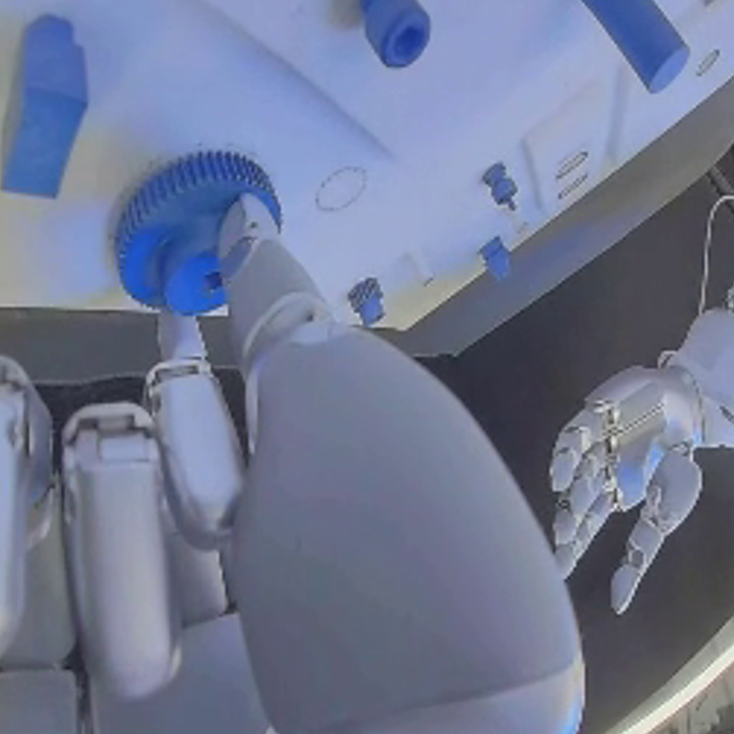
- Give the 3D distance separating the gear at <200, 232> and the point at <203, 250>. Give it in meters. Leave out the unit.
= 0.005
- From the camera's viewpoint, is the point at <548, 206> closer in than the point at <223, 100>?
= no
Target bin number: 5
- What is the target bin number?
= The target bin number is 5.
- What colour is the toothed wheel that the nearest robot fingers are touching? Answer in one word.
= Blue
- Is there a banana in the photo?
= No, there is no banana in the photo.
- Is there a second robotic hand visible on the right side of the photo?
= Yes, another robotic hand can be seen on the right.
